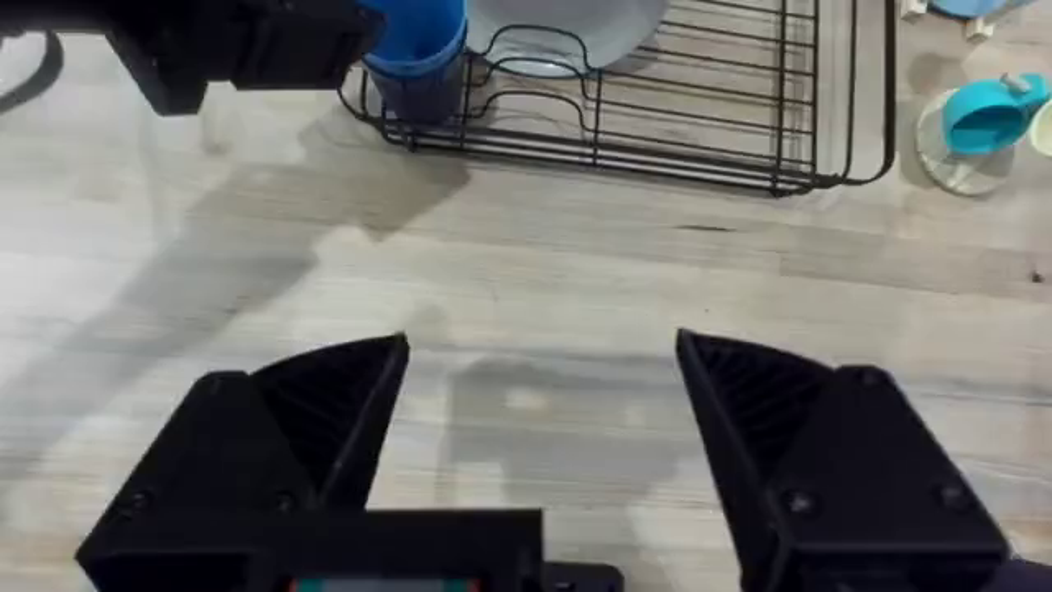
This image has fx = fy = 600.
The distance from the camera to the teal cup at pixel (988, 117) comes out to 49 cm.
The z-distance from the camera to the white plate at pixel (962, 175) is 54 cm.
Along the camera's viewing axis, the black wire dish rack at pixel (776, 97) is 54 cm out.
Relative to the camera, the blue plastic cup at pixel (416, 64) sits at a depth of 35 cm.
